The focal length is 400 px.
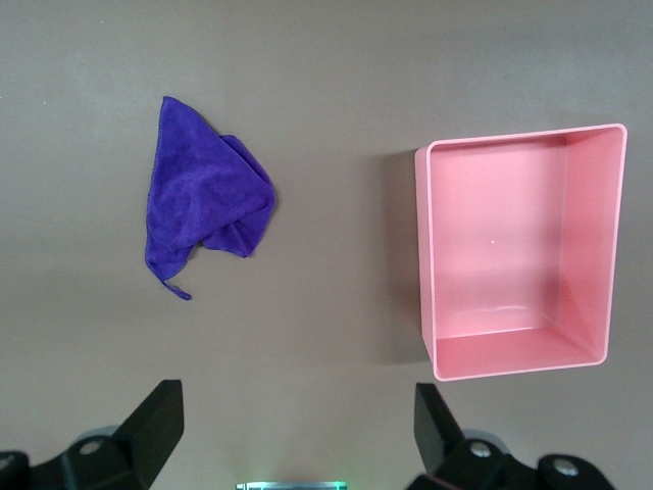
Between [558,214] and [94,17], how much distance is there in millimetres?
703

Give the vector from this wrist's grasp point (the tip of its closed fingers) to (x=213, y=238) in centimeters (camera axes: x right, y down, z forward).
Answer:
(-15.6, -7.2, 40.7)

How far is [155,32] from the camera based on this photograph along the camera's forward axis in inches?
20.34

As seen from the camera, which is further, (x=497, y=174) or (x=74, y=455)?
(x=497, y=174)

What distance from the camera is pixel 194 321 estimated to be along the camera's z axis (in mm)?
618

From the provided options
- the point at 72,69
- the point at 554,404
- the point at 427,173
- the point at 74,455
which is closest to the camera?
the point at 74,455

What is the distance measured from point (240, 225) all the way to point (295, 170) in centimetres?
11.2

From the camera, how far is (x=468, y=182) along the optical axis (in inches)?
22.62

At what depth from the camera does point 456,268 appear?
23.85 inches

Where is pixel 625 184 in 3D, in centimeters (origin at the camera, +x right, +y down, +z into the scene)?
(44.3, -9.3, 58.3)

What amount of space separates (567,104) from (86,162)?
68.7cm

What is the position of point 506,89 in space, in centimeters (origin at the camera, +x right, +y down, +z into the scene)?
(24.8, -21.9, 54.7)

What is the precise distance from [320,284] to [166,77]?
1.190 feet

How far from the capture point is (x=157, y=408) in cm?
12.7

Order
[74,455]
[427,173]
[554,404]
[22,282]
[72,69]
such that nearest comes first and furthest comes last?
[74,455] → [427,173] → [72,69] → [22,282] → [554,404]

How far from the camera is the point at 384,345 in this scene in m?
0.64

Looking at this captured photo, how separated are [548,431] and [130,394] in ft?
2.36

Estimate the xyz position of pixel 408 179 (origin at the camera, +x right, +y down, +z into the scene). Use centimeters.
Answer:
(11.5, -9.8, 57.3)

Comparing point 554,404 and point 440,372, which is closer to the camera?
point 440,372

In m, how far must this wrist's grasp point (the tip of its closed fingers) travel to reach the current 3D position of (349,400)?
0.54

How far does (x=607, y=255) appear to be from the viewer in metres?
0.52

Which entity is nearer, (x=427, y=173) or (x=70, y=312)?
(x=427, y=173)

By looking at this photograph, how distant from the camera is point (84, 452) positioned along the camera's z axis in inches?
4.03

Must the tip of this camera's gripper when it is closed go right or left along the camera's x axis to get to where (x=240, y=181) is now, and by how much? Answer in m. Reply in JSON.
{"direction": "left", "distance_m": 0.113}

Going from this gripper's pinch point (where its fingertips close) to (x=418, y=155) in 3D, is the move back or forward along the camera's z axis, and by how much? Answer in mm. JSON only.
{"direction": "forward", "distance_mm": 372}

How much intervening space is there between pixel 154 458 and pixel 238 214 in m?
0.46

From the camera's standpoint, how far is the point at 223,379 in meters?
0.64
